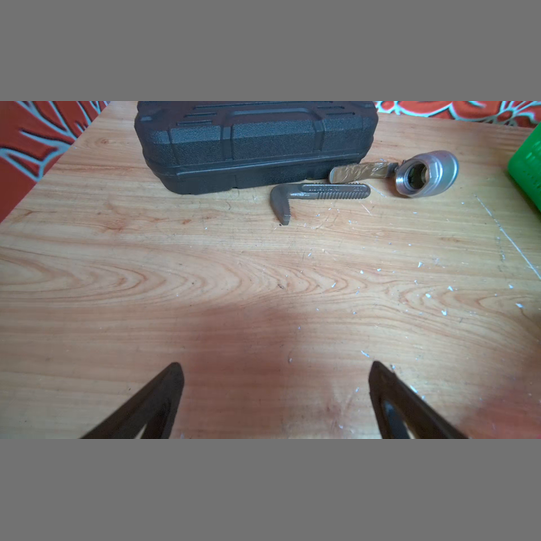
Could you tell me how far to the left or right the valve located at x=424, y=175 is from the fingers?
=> 16.6 centimeters right
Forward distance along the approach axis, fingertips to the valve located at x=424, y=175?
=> 16.4 centimeters
